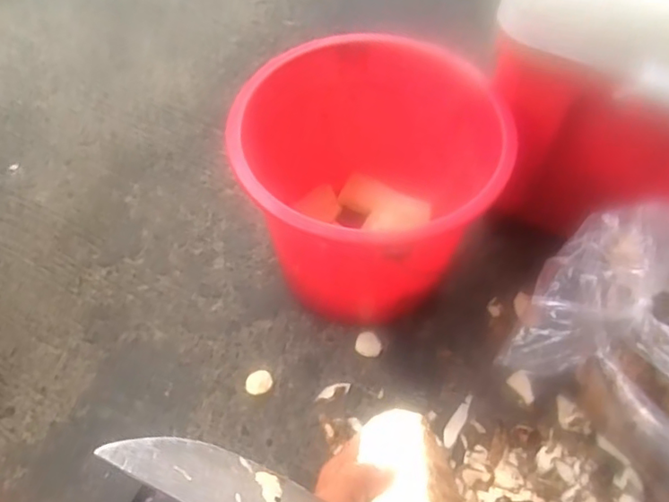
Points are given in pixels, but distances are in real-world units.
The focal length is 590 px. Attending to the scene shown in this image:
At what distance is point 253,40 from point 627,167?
28.46 inches

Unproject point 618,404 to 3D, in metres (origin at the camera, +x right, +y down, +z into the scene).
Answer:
(0.310, 0.168, 0.646)

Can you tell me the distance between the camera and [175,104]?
1.045m

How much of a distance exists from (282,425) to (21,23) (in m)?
0.951

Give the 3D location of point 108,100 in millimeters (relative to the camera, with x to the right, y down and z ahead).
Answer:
(-402, -266, 1051)

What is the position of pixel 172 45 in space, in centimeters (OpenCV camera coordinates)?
(-30.4, -38.7, 111.3)

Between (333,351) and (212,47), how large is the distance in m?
0.649

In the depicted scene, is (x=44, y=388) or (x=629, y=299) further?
(x=44, y=388)

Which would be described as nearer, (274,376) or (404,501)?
(404,501)

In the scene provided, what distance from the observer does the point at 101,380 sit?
788 millimetres

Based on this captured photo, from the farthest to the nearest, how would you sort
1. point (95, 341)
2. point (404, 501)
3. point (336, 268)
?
point (95, 341) → point (336, 268) → point (404, 501)

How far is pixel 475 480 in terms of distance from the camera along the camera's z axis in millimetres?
707

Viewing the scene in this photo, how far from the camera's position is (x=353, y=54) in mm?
751

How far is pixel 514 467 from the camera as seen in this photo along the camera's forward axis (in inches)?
28.02

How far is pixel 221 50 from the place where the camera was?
111.5 cm

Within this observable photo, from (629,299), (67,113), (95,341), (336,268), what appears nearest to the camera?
(629,299)

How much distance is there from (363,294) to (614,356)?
1.003ft

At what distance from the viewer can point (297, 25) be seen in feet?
3.765

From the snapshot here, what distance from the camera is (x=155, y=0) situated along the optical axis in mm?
1173

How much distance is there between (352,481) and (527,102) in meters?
0.584

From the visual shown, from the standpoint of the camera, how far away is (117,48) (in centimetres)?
110.8

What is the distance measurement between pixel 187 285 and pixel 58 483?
0.980 feet

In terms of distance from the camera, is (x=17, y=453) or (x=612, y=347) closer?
(x=612, y=347)
